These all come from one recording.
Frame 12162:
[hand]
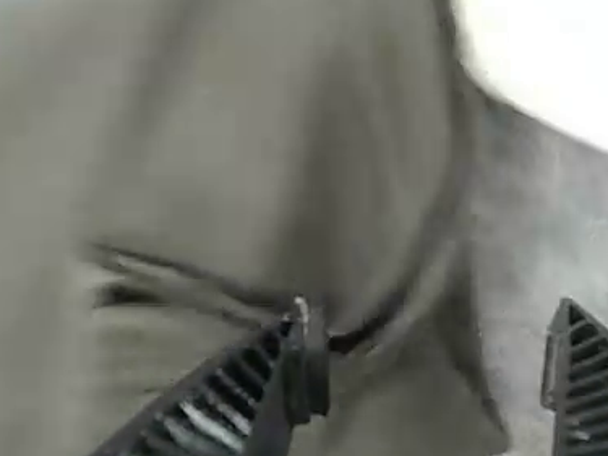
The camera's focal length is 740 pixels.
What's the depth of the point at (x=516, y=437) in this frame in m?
About 0.191 m from the camera.
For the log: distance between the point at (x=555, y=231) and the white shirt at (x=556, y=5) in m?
I get 0.057 m.
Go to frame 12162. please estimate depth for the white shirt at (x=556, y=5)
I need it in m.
0.166 m from the camera.
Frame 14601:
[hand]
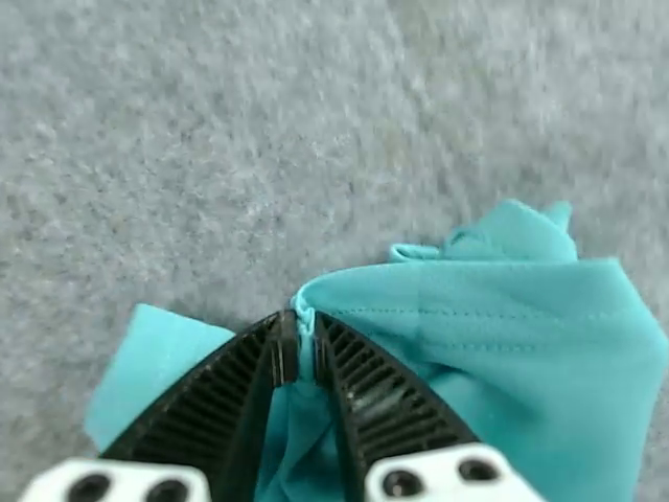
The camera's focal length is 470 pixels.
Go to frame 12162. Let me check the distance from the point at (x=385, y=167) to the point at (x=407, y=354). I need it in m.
Straight line: 0.048 m.
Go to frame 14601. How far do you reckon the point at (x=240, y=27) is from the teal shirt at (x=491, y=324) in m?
Best guess: 0.095 m.
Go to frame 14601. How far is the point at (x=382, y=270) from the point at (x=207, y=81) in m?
Looks like 0.064 m.
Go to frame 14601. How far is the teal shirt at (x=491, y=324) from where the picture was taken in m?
Maybe 0.118 m.
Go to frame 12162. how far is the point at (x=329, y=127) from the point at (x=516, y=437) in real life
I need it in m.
Around 0.094 m.
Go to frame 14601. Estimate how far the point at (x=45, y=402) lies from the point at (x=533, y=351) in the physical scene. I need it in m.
I'd say 0.130 m.
